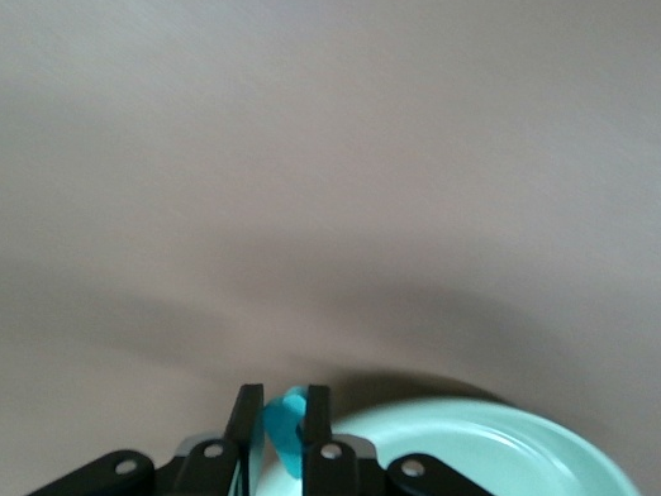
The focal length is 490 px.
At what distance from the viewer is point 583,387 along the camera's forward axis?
231 mm

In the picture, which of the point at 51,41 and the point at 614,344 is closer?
the point at 51,41

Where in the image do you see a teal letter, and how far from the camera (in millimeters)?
(285,429), 159 millimeters

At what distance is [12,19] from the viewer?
7.45 inches

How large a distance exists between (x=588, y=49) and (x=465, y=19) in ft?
0.173

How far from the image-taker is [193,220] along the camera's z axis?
0.684 ft

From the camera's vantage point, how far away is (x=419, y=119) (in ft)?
0.668

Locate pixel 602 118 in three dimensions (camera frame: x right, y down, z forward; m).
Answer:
(0.114, -0.055, 0.206)

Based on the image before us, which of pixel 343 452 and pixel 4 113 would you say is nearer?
pixel 343 452

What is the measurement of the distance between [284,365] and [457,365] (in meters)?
0.079

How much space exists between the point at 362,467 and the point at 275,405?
51 mm

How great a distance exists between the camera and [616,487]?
0.698ft

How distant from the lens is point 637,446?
0.238 meters

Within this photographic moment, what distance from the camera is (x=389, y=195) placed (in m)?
0.209

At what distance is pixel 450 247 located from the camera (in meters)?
0.215

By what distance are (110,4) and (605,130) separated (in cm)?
21.0

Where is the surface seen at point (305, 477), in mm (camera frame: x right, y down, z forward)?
(-6, 51, 110)

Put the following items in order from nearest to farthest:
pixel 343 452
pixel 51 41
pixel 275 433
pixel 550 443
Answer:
1. pixel 343 452
2. pixel 275 433
3. pixel 51 41
4. pixel 550 443
